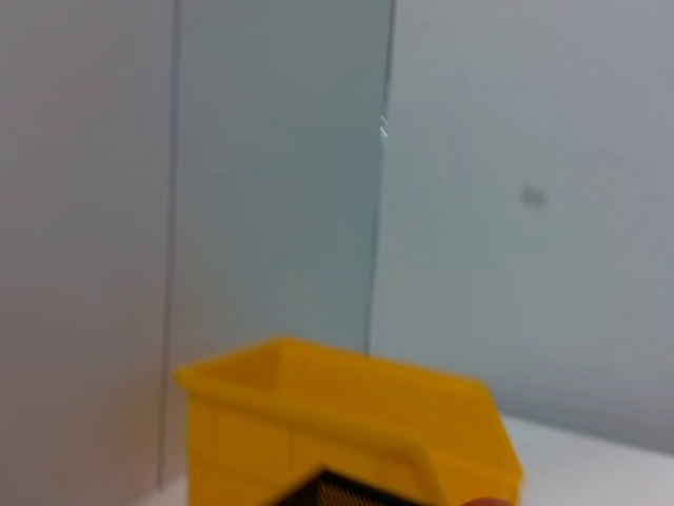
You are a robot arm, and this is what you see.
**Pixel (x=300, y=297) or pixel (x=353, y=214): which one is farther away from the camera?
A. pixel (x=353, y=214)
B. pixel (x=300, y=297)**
A.

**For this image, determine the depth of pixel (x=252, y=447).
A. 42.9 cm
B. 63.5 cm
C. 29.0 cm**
A.

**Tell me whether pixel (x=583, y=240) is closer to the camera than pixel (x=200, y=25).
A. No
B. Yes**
A.

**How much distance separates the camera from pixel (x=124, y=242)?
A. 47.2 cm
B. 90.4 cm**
A.

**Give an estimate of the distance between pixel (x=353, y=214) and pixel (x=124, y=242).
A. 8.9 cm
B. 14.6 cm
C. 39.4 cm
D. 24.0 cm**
C.

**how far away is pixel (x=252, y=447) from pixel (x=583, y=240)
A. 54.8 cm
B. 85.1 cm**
A.

